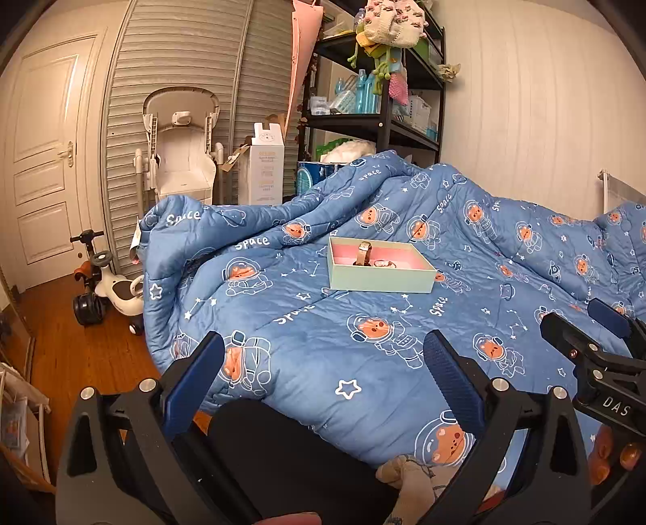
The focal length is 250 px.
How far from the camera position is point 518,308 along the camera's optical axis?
396 millimetres

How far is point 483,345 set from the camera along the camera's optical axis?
305 millimetres

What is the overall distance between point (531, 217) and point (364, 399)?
770 mm

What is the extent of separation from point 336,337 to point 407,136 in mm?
1055

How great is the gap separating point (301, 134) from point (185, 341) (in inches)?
44.50

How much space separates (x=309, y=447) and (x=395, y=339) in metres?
0.18

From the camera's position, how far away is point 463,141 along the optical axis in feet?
4.17

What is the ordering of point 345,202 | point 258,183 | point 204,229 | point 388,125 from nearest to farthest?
point 204,229 < point 345,202 < point 258,183 < point 388,125

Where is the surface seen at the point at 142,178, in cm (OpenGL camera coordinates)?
(-94.7, 43.5, -100.6)

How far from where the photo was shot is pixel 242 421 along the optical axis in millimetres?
222

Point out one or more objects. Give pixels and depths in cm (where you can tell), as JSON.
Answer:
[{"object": "door", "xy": [45, 162]}, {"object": "watch", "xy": [364, 253], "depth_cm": 48.8}, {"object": "folded high chair", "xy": [180, 150], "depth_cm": 117.9}, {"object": "black shelf", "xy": [384, 121], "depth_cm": 84.3}, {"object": "small bracelet", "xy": [384, 263]}, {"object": "quilt", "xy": [323, 323], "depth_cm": 33.2}]

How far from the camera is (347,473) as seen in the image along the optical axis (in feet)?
0.55

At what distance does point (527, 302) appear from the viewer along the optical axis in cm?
40.3

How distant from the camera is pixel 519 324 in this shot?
349 mm

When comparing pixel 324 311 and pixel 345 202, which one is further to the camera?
pixel 345 202

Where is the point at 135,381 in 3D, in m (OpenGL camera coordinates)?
(-0.761, -0.489, -0.706)

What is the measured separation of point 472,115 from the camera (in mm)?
1156

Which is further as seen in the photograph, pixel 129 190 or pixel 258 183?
pixel 129 190
